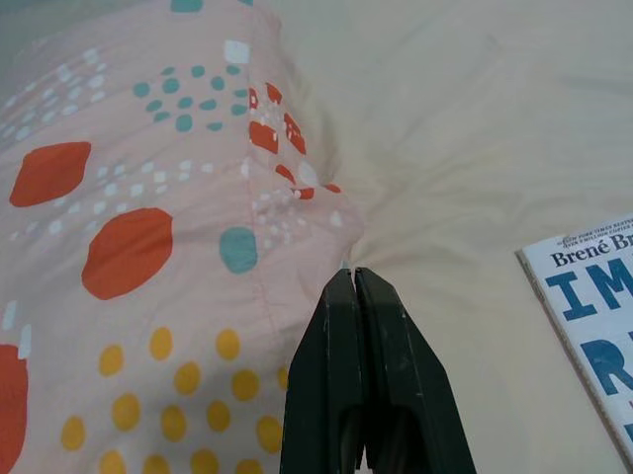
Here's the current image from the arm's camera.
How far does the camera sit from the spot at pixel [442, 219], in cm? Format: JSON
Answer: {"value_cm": 40.2}
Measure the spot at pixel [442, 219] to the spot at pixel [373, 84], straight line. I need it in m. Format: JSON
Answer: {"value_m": 0.220}
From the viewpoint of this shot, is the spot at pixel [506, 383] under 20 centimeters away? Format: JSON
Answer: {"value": false}
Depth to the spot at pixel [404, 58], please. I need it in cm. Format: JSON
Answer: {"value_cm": 53.5}
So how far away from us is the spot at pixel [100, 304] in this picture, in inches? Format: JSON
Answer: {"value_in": 8.7}
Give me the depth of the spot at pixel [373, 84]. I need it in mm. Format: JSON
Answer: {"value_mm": 518}
